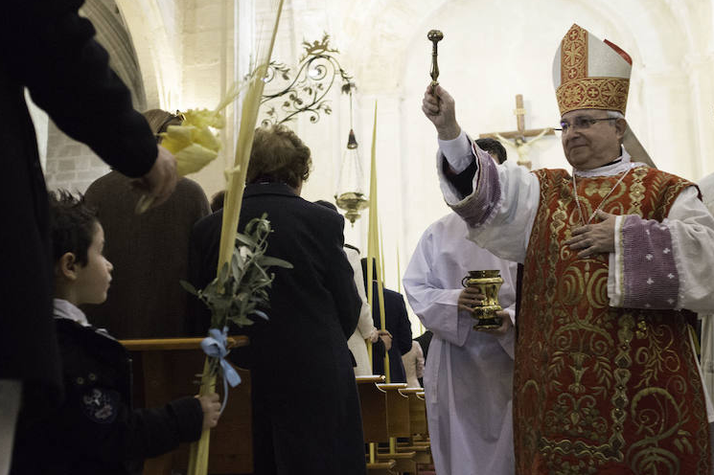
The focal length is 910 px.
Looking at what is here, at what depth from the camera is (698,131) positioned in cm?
1290

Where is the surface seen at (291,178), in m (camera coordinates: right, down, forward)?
(-0.25, -0.23, 3.51)

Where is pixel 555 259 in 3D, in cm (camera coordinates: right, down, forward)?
(72, 8, 326)

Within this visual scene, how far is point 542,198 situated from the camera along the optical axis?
346 centimetres

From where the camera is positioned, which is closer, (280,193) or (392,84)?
(280,193)

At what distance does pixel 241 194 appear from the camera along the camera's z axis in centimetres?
252

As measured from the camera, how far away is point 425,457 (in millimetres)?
7894

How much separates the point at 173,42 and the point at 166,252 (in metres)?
5.81

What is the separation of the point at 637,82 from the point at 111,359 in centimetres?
1297

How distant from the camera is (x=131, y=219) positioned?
3355 mm

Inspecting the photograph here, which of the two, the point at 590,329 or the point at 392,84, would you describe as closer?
the point at 590,329

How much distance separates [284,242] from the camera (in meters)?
3.30

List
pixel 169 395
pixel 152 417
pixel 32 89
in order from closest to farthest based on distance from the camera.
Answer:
1. pixel 32 89
2. pixel 152 417
3. pixel 169 395

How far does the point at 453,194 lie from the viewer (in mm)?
3367

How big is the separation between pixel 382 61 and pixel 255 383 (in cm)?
1156

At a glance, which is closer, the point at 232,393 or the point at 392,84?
the point at 232,393

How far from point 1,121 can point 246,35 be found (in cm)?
777

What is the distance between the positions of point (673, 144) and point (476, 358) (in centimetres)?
1020

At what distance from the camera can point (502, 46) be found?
14523 mm

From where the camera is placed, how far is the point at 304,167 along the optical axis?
11.6ft

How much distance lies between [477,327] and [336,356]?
77 centimetres

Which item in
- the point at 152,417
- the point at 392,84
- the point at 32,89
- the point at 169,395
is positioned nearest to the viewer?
the point at 32,89

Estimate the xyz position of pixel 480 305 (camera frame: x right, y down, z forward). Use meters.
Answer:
(0.51, 0.28, 3.72)
